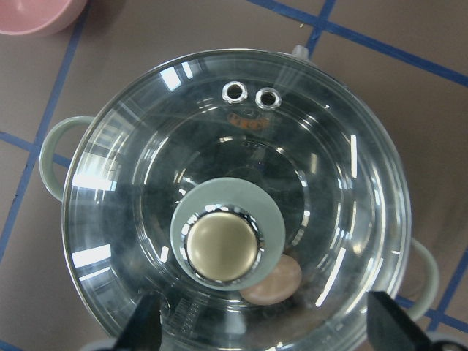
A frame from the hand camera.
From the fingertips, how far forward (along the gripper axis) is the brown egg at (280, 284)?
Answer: The brown egg at (280, 284) lies ahead of the gripper tips, along the gripper axis, by 13.2 centimeters.
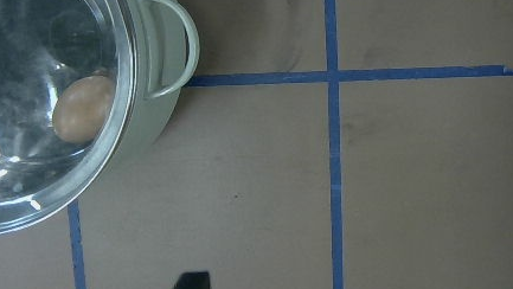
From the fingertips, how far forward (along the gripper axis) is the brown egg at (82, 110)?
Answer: The brown egg at (82, 110) lies ahead of the gripper tips, along the gripper axis, by 26.4 centimeters.
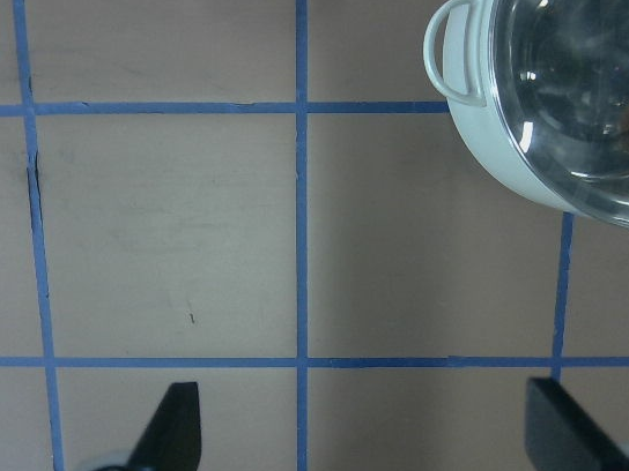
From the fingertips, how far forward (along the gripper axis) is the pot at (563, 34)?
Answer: The pot at (563, 34) lies ahead of the gripper tips, along the gripper axis, by 27.0 centimeters.
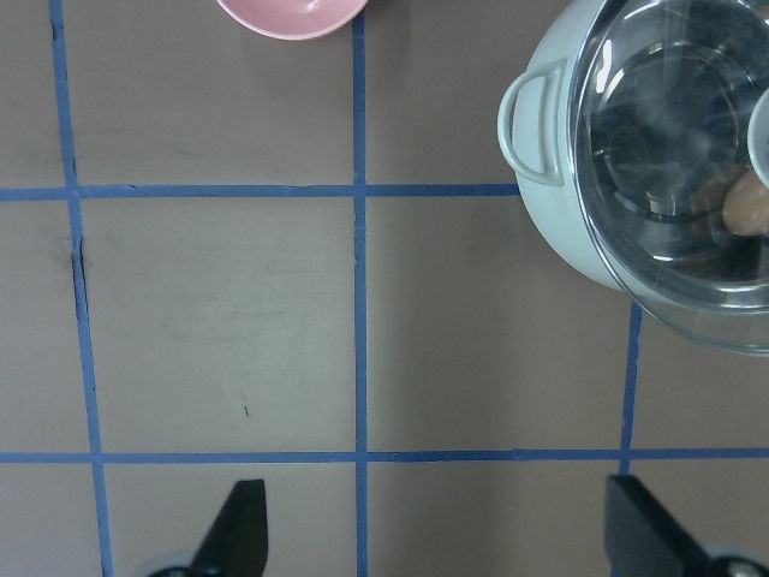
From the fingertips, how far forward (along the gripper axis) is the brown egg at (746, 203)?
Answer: The brown egg at (746, 203) lies ahead of the gripper tips, along the gripper axis, by 24.9 centimeters.
